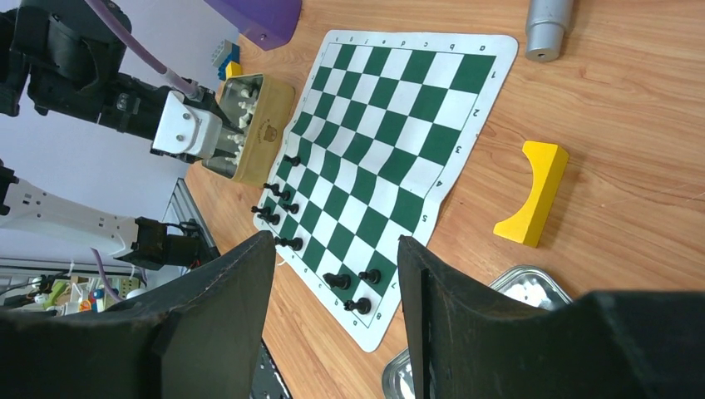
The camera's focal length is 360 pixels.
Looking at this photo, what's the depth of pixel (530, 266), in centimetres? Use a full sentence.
Pixel (530, 266) appears at a camera distance of 26.1 centimetres.
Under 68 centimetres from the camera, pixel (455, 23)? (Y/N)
Y
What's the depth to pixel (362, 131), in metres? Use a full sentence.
The depth of pixel (362, 131) is 0.445 metres.
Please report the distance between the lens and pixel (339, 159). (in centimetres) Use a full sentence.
The estimated depth of pixel (339, 159) from the camera is 46.3 centimetres.
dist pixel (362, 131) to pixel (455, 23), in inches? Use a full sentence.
The Euclidean distance from pixel (362, 131) to pixel (455, 23) measures 6.2 inches.
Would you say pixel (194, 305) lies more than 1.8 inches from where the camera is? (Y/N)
Y
